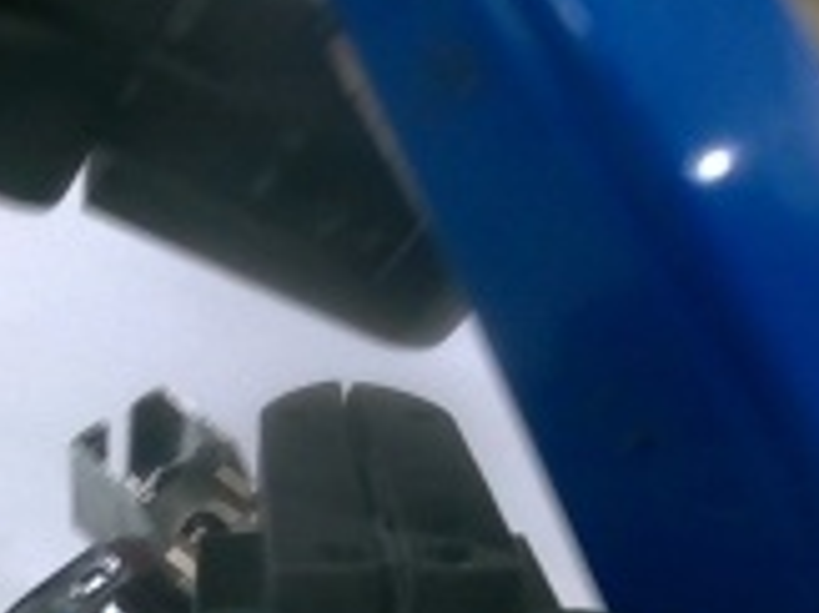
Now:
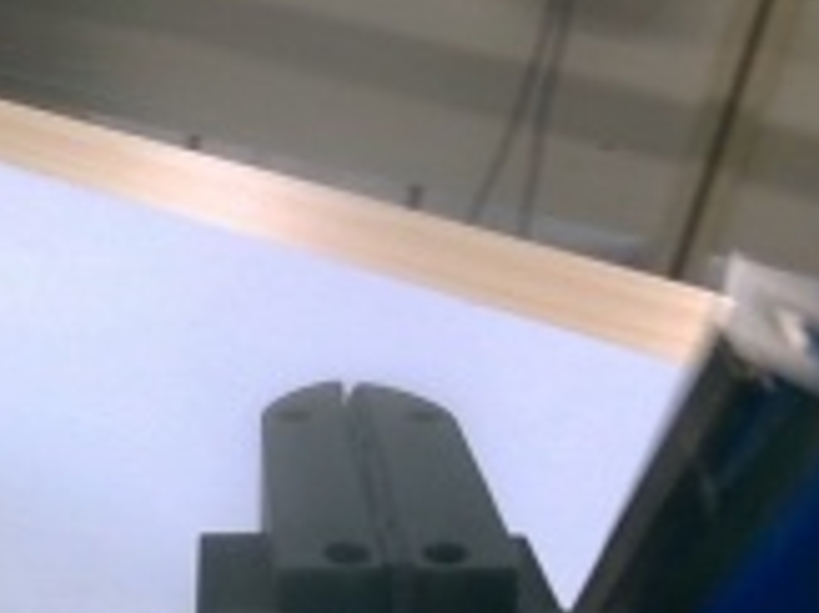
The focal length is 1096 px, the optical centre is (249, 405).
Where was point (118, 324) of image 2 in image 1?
hidden
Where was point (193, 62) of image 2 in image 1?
out of view
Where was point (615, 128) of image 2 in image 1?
out of view
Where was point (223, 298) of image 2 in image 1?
hidden
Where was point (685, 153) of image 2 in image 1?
out of view
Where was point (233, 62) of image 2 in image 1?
out of view
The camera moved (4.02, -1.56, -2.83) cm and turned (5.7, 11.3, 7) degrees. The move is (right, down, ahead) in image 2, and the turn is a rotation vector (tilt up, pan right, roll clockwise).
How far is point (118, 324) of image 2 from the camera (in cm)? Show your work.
Same point in image 1: hidden, so can't triangulate
Depth: about 31.0 cm
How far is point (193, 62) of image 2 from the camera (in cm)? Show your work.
Same point in image 1: out of view, so can't triangulate
Depth: about 148.5 cm
